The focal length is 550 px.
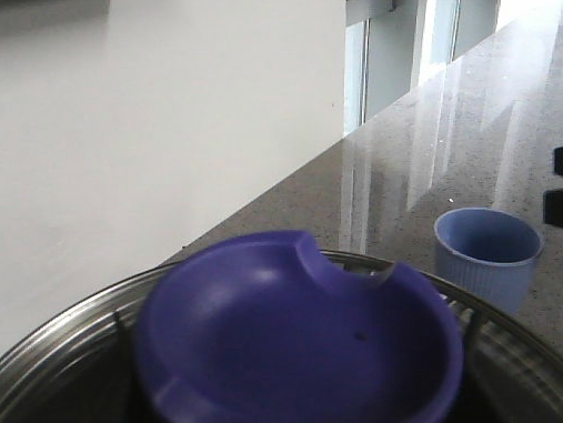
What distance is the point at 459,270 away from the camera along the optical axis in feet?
1.394

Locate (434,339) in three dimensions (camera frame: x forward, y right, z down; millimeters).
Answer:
(89, 25, 21)

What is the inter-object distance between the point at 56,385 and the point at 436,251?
0.340 metres

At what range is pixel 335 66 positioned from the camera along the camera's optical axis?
2.579 ft

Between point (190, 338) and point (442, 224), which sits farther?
point (442, 224)

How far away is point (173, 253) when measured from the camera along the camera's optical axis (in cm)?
59.7

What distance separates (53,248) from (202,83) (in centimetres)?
21.8

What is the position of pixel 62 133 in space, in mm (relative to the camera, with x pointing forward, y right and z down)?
(443, -174, -62)

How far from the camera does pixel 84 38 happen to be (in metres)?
0.440

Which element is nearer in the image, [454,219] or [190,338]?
[190,338]

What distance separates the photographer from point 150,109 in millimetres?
513

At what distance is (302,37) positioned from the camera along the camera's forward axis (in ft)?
2.274

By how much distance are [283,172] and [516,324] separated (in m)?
0.579

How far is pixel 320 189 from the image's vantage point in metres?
0.714

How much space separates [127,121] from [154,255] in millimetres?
149

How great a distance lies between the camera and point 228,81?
0.595 meters

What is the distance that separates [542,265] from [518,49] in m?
0.890

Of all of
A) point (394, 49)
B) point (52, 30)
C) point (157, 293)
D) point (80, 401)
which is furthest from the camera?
point (394, 49)

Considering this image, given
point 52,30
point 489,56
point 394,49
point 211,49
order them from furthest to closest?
point 394,49, point 489,56, point 211,49, point 52,30

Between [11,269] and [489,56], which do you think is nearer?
[11,269]

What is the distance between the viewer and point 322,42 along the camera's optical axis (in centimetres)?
73.8

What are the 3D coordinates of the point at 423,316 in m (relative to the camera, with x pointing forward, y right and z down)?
(0.092, 0.024, 0.018)
